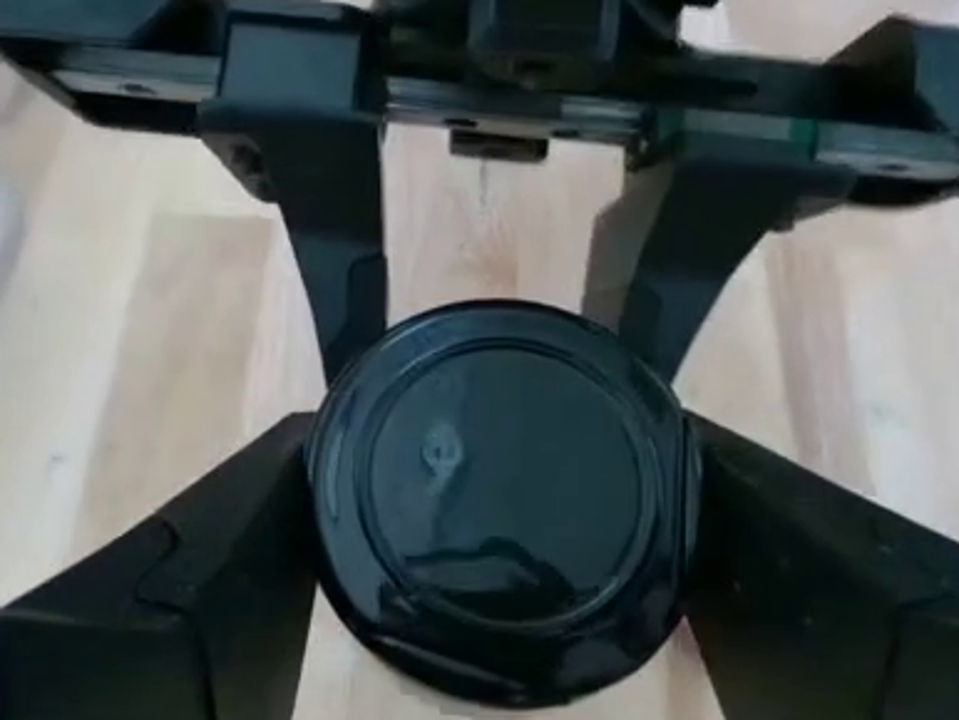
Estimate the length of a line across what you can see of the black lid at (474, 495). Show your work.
Real size ≈ 4.2 cm
Endpoints: (305, 459), (694, 542)
Apparent size = sqrt((694 - 305)^2 + (542 - 459)^2) = 398 px
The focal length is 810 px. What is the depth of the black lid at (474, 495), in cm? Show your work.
Distance = focal length * real size / apparent size = 810 * 4.2 / 398 = 8.5 cm
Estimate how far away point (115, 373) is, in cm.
28.7
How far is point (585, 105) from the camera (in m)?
0.148
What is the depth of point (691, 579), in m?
0.088
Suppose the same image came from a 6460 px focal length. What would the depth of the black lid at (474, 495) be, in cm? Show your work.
Distance = focal length * real size / apparent size = 6460 * 4.2 / 398 = 68.2 cm
